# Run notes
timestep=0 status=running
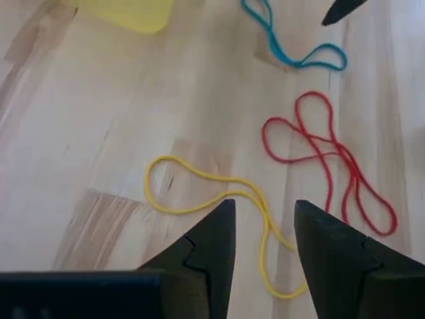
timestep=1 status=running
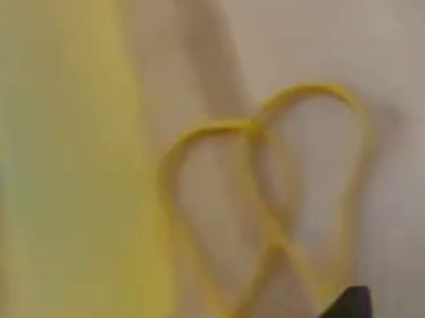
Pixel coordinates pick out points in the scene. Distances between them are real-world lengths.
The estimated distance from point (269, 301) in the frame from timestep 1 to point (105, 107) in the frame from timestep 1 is 7.0 centimetres.
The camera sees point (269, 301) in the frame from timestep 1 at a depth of 14.1 centimetres.
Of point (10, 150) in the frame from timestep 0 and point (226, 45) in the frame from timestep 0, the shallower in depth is point (10, 150) in the frame from timestep 0.
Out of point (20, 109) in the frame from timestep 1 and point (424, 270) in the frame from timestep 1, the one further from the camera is point (20, 109) in the frame from timestep 1.
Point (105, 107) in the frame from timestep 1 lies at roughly 16.9 centimetres from the camera.
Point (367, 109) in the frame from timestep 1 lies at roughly 14.4 centimetres from the camera.
